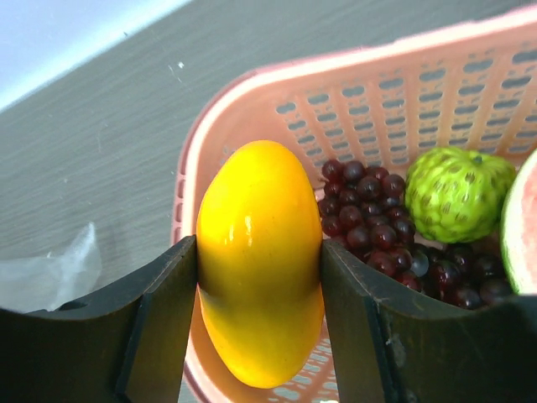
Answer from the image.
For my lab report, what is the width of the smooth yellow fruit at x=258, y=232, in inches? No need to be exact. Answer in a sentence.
The estimated width of the smooth yellow fruit at x=258, y=232 is 2 inches.
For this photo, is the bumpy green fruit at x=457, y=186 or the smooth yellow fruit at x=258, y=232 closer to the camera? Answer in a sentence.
In the depth comparison of the bumpy green fruit at x=457, y=186 and the smooth yellow fruit at x=258, y=232, the closer one is the smooth yellow fruit.
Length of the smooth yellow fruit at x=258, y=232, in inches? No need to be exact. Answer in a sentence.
A ruler laid along the smooth yellow fruit at x=258, y=232 would read about 4 inches.
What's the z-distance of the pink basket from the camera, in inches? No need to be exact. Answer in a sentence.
The depth of the pink basket is 8 inches.
